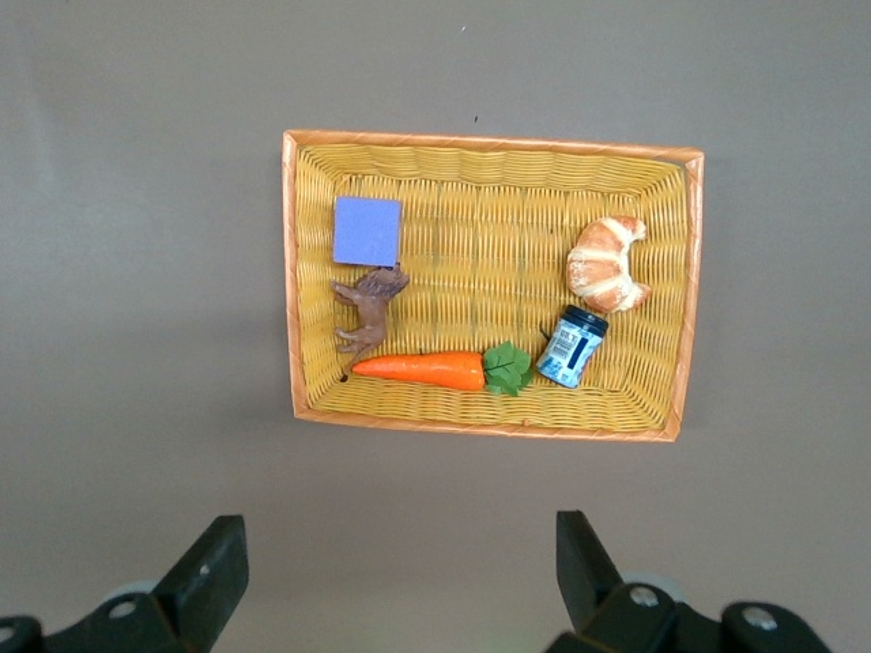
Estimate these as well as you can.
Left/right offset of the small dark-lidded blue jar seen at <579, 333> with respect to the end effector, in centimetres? right 15.4cm
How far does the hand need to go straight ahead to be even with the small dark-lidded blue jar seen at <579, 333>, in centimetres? 36.4cm
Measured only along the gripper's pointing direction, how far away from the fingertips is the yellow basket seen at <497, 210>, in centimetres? 40.4cm
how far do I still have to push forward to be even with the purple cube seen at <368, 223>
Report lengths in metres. 0.345m
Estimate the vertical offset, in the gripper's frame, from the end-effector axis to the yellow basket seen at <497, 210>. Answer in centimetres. up 13.8cm
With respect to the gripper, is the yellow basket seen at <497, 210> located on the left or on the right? right
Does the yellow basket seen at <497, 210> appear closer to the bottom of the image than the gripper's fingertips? no
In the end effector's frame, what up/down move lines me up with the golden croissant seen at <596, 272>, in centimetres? up 7.3cm
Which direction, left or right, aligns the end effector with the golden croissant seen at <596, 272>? right
